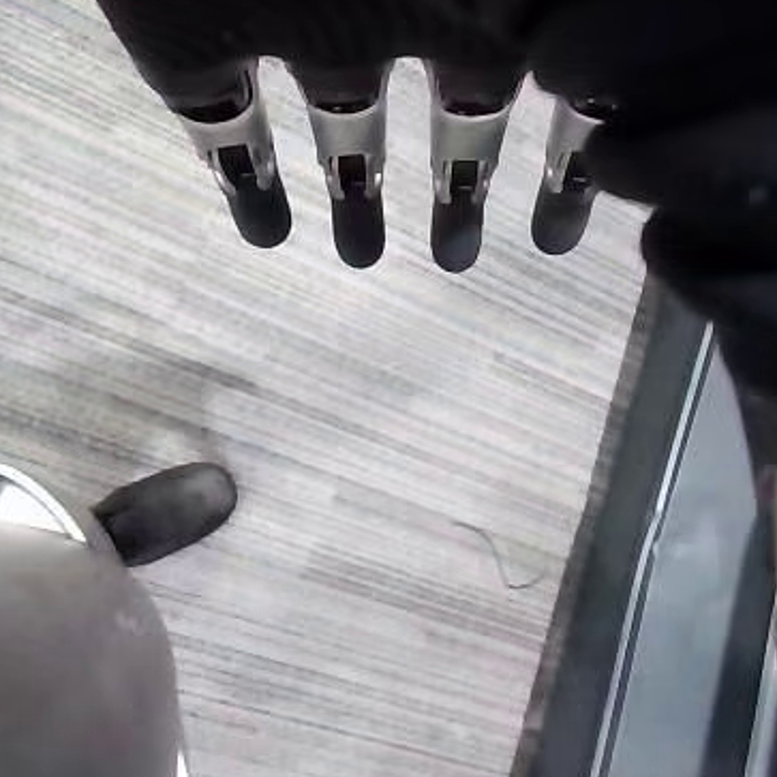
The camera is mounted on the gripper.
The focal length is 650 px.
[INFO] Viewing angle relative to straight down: 18°
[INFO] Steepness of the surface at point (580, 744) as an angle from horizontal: 78°
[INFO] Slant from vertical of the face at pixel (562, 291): 90°
